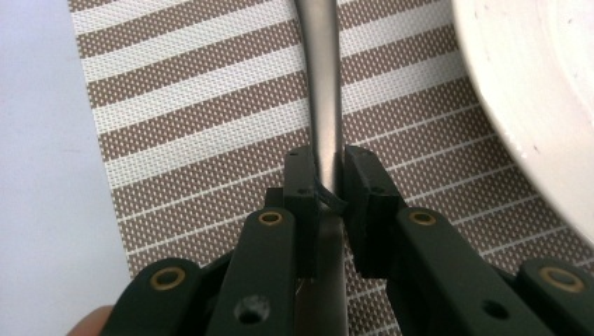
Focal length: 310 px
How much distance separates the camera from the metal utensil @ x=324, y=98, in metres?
0.098 metres
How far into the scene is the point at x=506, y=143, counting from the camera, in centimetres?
7.7 centimetres
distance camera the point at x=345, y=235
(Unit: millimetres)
94 millimetres
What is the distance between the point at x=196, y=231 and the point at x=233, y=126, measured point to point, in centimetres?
4.1 centimetres
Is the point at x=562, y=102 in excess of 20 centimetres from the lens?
no
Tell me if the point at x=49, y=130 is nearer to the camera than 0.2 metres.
yes
